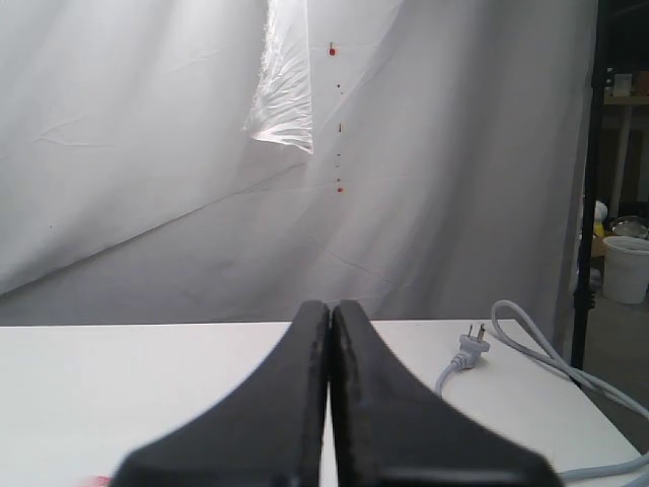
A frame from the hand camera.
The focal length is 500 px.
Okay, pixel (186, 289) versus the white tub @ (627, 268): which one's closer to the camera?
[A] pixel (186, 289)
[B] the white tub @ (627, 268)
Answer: A
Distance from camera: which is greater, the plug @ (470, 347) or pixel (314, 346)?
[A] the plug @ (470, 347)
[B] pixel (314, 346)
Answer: A
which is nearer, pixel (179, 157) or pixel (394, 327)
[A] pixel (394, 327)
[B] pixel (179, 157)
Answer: A
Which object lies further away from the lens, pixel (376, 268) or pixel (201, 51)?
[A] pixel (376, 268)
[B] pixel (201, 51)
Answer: A
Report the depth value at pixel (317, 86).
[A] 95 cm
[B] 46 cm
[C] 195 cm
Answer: A
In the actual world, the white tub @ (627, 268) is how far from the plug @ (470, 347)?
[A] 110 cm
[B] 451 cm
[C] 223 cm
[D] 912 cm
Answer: C
